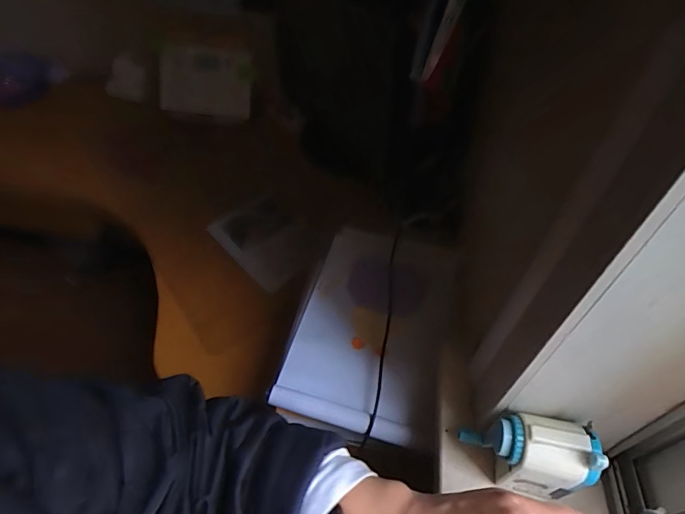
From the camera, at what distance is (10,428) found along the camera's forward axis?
0.219 meters

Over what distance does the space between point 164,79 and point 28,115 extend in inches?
12.35

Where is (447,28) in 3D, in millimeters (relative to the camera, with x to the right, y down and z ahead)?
(87, -189, 343)

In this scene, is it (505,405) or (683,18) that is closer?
(683,18)

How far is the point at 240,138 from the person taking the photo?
1.033m

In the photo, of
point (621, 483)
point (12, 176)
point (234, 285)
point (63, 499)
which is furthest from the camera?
point (12, 176)

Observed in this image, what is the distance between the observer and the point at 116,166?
0.921 m

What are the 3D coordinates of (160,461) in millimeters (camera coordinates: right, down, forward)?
(-125, 140, 285)

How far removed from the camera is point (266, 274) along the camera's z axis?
727 mm

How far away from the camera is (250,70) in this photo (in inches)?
36.01

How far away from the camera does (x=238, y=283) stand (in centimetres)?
71.9

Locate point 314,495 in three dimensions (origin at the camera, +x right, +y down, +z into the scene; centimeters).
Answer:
(-1.9, 16.4, 28.5)

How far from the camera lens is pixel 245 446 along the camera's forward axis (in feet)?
1.011

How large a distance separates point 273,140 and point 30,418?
89.8 cm

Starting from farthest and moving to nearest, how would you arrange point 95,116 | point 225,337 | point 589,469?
point 95,116 > point 225,337 > point 589,469

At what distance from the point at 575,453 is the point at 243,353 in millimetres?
449

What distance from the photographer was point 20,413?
228 millimetres

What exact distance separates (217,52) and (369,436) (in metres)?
0.856

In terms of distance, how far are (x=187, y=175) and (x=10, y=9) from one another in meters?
0.530

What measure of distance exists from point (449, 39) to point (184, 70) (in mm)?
760

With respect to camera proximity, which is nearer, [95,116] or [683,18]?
[683,18]

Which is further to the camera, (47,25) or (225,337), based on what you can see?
(47,25)

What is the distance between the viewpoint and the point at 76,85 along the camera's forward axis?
1.016 meters
